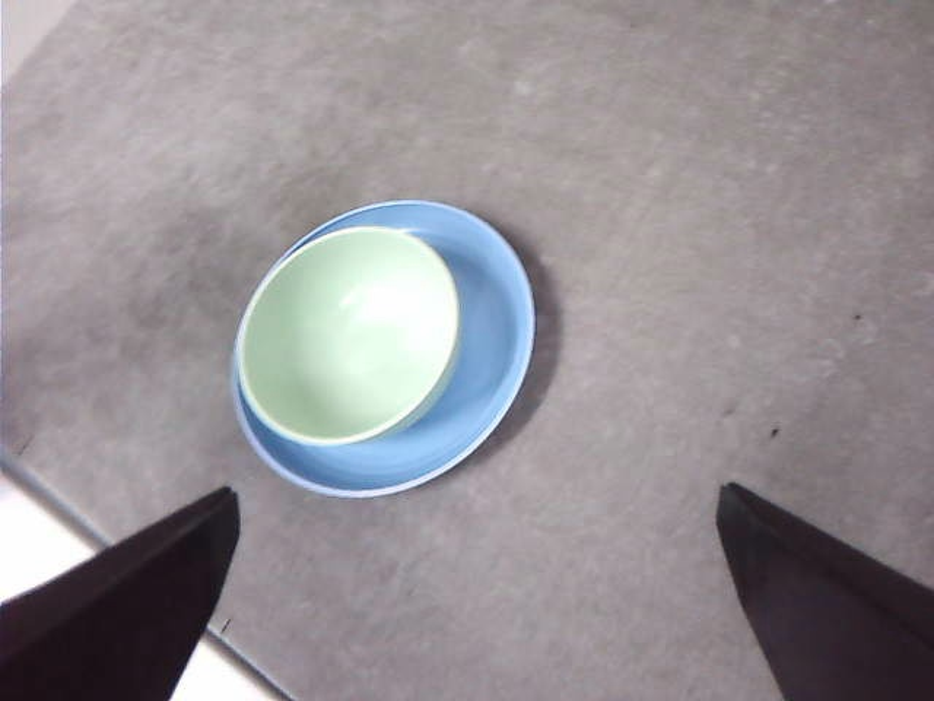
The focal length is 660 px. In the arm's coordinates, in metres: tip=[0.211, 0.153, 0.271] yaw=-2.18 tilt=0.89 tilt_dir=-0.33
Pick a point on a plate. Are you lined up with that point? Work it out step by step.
Plate: pixel (406, 459)
Going straight down, the gripper lands at: (629, 622)
Gap right in the picture ≈ -0.121 m
Gap up in the picture ≈ 0.090 m
Picture right, in the arm's axes = (cos(yaw), sin(yaw)) = (cos(-2.18), sin(-2.18)) = (-0.572, -0.820)
Picture up, in the arm's axes = (-sin(yaw), cos(yaw)) = (0.820, -0.572)
Move = gap right · picture right + gap up · picture up = -0.121 · (-0.572, -0.820) + 0.090 · (0.820, -0.572) = (0.143, 0.048) m
Target = tip + move = (0.211, 0.153) + (0.143, 0.048) = (0.354, 0.201) m
Length of the move = √(0.143² + 0.048²) = 0.151 m
Lined up (within 0.02 m)? 0.151 ≥ 0.02, so no
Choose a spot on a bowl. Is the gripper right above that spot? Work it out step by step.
Bowl: pixel (345, 351)
Going straight down, the gripper lands at: (629, 622)
Gap right in the picture ≈ -0.164 m
Gap up in the picture ≈ 0.162 m
Picture right, in the arm's axes = (cos(yaw), sin(yaw)) = (cos(-2.18), sin(-2.18)) = (-0.572, -0.820)
Picture up, in the arm's axes = (-sin(yaw), cos(yaw)) = (0.820, -0.572)
Move = gap right · picture right + gap up · picture up = -0.164 · (-0.572, -0.820) + 0.162 · (0.820, -0.572) = (0.227, 0.042) m
Target = tip + move = (0.211, 0.153) + (0.227, 0.042) = (0.438, 0.195) m
Length of the move = √(0.227² + 0.042²) = 0.231 m
Lined up (within 0.02 m)? 0.231 ≥ 0.02, so no
